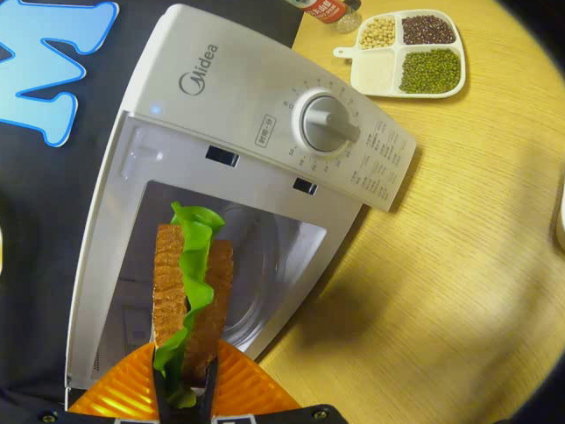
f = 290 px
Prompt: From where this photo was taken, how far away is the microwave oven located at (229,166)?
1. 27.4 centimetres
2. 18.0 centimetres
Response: 2. 18.0 centimetres

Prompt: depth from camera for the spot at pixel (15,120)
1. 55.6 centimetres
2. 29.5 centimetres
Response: 2. 29.5 centimetres

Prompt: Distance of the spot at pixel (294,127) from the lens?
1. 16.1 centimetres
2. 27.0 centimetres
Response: 1. 16.1 centimetres

